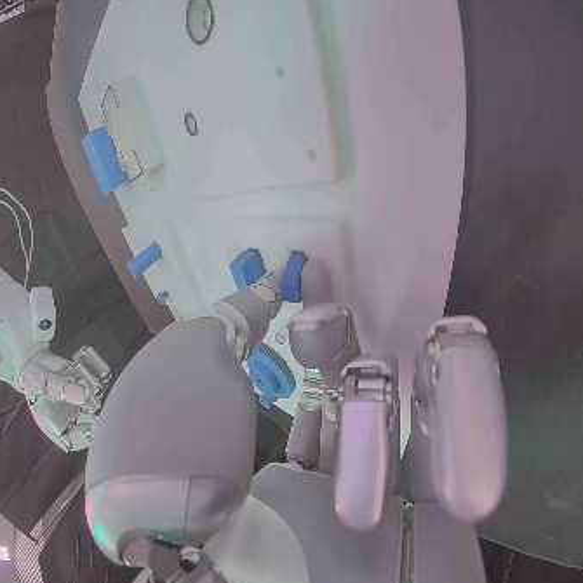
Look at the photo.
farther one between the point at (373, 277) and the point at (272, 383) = The point at (272, 383)
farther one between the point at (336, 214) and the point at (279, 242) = The point at (279, 242)
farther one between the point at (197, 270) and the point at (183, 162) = The point at (197, 270)
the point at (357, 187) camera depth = 3.9 in
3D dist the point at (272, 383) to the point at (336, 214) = 5.9 in
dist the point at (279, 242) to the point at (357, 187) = 2.0 in
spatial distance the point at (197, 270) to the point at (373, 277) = 6.8 in
